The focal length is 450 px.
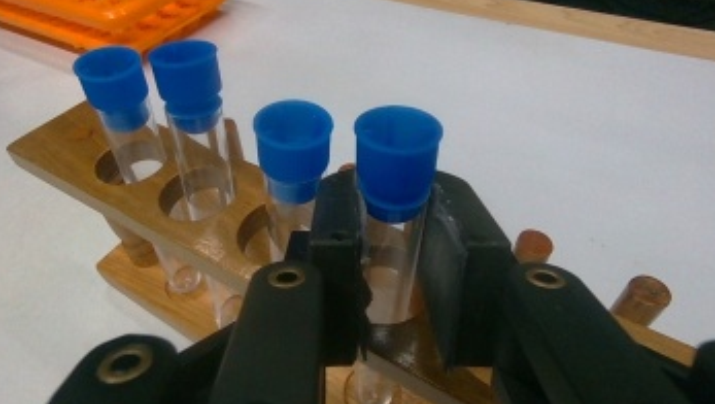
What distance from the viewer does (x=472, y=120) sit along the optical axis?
285 millimetres

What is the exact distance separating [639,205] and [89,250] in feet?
0.925

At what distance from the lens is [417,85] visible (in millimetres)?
314

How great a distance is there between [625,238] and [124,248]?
0.231 m

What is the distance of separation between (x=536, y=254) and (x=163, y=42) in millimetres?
343

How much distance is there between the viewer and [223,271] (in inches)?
4.46

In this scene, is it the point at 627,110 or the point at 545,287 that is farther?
the point at 627,110

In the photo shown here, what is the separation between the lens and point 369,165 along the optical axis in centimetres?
7.0

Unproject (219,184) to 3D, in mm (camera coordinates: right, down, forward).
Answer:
(-38, -5, 123)

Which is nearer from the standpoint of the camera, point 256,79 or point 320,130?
point 320,130

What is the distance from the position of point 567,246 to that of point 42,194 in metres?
0.285

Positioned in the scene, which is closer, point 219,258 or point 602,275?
point 219,258

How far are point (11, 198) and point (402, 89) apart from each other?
250mm

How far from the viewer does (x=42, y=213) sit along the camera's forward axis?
241 mm

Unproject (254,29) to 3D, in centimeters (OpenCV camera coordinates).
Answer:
(-8.9, -14.8, 37.8)

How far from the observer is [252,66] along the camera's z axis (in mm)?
338

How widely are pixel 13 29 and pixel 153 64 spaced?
418 millimetres

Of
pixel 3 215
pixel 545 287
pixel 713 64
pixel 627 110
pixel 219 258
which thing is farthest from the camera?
pixel 713 64

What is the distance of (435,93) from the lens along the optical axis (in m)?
0.306

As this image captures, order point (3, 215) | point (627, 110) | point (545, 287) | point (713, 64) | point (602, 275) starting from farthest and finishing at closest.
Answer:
point (713, 64)
point (627, 110)
point (3, 215)
point (602, 275)
point (545, 287)

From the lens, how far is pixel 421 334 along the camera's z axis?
0.285 feet

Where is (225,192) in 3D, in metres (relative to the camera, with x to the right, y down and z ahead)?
(-0.037, -0.003, 0.126)

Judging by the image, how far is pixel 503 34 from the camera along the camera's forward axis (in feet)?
1.183
